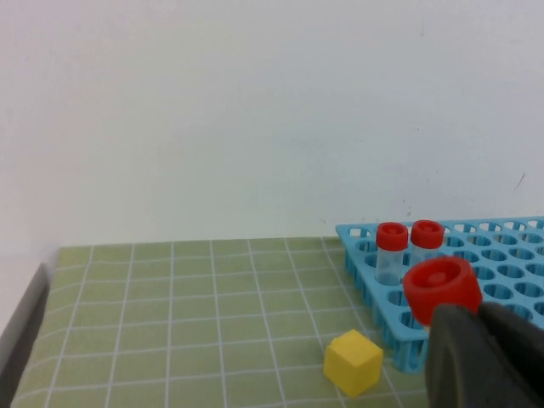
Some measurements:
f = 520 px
**Question:** Is it the case that the point at x=165, y=342 is closer to the camera than the point at x=229, y=99?
**Answer:** yes

**Question:** Estimate the distance from the camera to the point at x=116, y=46. [centimetres] A rough figure will do.
**Answer:** roughly 57 cm

**Question:** camera to the point at x=263, y=34 distance pls
[centimetres] A rough figure will do.
**Answer:** roughly 58 cm

**Question:** I'd like the distance from the camera to the point at x=377, y=316. [centimetres] A rough figure will do.
**Answer:** roughly 53 cm

**Question:** Does the point at x=348, y=42 sit beyond the 120 cm mark from the camera?
**Answer:** no

**Question:** I want to know how far the point at x=317, y=57 is from the camera. [centimetres] A rough figure will do.
**Answer:** roughly 60 cm

